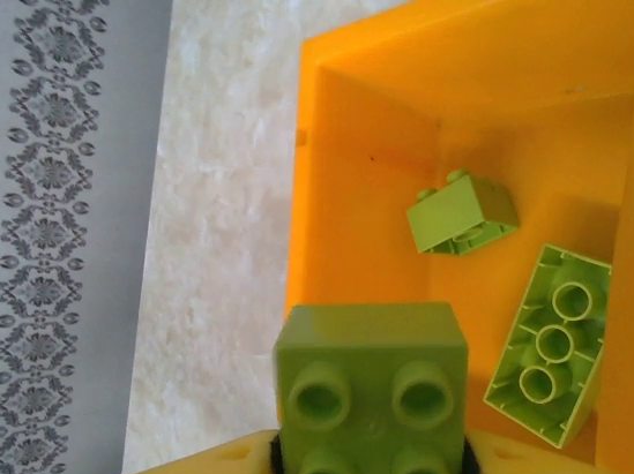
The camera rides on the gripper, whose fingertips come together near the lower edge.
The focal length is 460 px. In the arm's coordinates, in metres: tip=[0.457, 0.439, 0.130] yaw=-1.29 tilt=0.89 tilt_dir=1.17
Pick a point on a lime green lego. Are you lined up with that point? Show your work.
Lime green lego: at (371, 377)
Spot straight below the gripper: (372, 453)
Offset right in the image: about 0.013 m
Offset up in the image: about 0.018 m
Image right, in the arm's axes = (cos(yaw), sin(yaw)) = (cos(-1.29), sin(-1.29)) = (0.277, -0.961)
Image up, in the arm's axes = (-sin(yaw), cos(yaw)) = (0.961, 0.277)
Move = offset right * image right + offset up * image up = 0.013 * (0.277, -0.961) + 0.018 * (0.961, 0.277) = (0.021, -0.008) m
Target = tip + move = (0.457, 0.439) + (0.021, -0.008) = (0.478, 0.431) m
Distance to move = sqrt(0.021^2 + (-0.008)^2) = 0.022 m
Lined up (within 0.02 m)? 0.022 >= 0.02, so no
